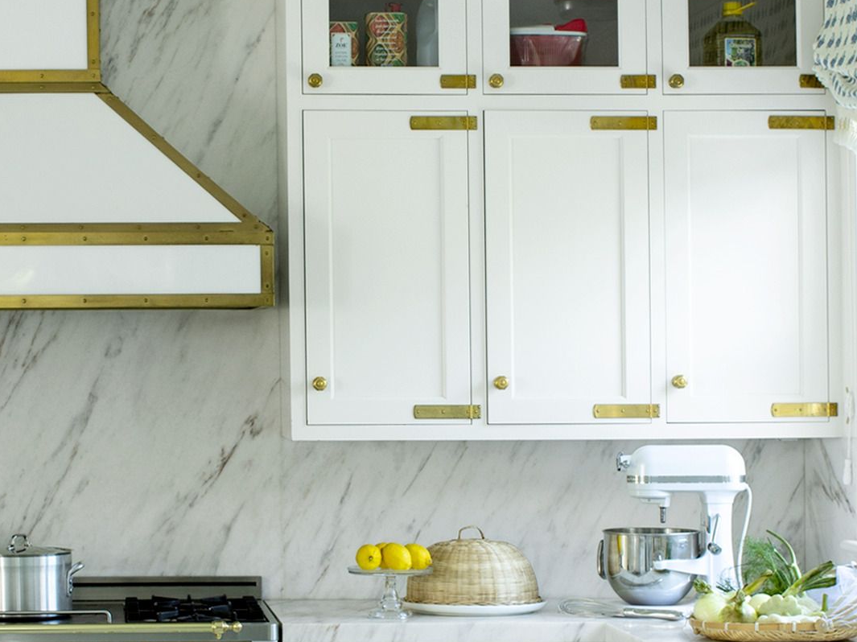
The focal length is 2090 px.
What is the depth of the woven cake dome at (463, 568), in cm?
506.6
